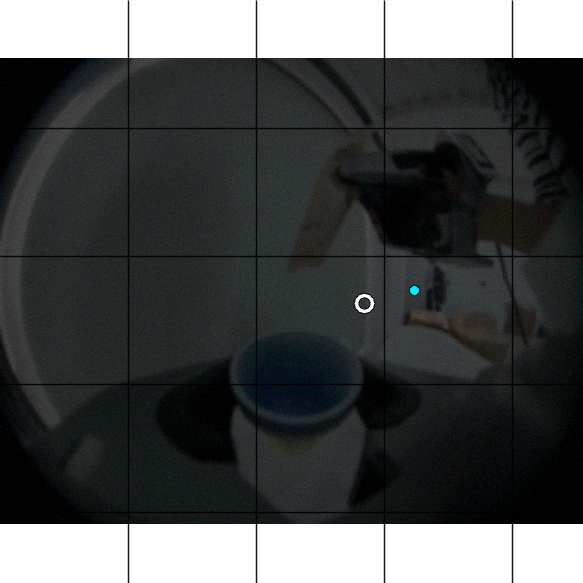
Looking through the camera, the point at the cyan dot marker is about 102 in away.
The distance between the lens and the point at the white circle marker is 41 in.
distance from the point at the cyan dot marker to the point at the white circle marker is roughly 109 in
